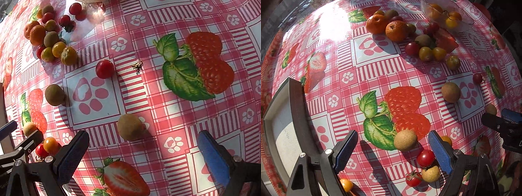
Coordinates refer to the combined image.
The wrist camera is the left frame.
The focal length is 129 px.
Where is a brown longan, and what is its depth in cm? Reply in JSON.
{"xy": [131, 127], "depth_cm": 11.1}
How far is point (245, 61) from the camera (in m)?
0.113
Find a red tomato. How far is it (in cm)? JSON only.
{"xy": [105, 69], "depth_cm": 12.1}
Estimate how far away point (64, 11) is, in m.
0.158
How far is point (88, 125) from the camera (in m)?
0.134
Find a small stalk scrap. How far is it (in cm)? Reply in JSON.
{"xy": [138, 66], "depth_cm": 13.0}
